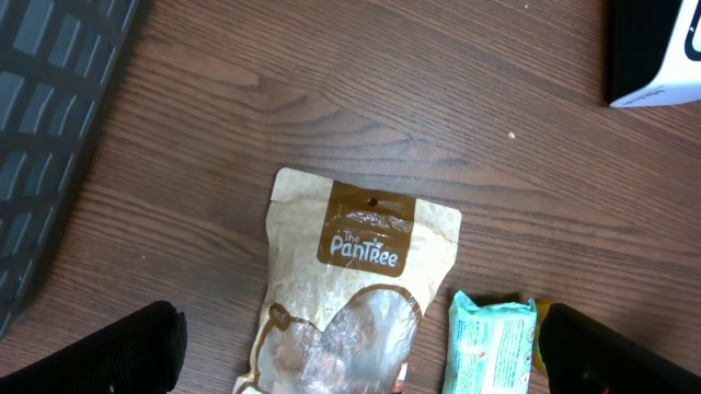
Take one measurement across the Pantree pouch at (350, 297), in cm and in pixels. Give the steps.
Real span ≈ 12.6 cm
Edges: (269, 282), (423, 311)
Apparent span = √((423 - 269)² + (311 - 282)²) = 157 px
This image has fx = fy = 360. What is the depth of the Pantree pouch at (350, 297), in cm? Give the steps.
Distance from the camera = focal length × real span / apparent span = 360 × 12.6 / 157 = 28.9 cm
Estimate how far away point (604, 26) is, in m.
0.316
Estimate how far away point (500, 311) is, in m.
0.291
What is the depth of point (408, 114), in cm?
29.8
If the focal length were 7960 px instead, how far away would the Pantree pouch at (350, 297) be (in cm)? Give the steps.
Distance from the camera = focal length × real span / apparent span = 7960 × 12.6 / 157 = 638.8 cm
